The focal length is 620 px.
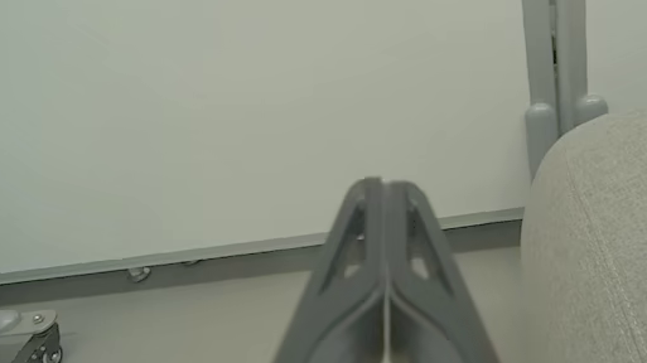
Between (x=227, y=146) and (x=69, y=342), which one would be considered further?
(x=69, y=342)

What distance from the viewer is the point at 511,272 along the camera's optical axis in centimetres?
86.2

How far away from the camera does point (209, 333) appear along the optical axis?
0.918 metres

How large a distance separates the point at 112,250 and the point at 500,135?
61.5 cm

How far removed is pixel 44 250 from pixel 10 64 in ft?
1.010

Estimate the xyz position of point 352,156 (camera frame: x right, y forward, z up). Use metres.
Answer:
(0.041, 0.865, 0.034)

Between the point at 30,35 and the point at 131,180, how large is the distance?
240 mm

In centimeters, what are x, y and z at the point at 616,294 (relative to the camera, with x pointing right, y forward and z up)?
(16.9, 35.1, -6.6)

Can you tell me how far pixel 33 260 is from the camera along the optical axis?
1.024m

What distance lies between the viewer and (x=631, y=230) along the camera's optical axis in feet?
1.242

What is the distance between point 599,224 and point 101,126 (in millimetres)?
703

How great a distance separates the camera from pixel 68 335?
99.7 cm

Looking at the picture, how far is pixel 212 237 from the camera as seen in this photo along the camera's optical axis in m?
0.961

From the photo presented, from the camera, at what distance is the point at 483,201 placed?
87.2cm

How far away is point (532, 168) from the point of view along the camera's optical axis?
2.702 feet

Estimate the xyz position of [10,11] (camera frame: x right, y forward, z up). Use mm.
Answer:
(-409, 822, 222)

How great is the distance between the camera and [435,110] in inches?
32.12

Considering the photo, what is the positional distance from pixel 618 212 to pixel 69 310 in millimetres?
919

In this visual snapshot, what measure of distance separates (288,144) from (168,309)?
338 mm
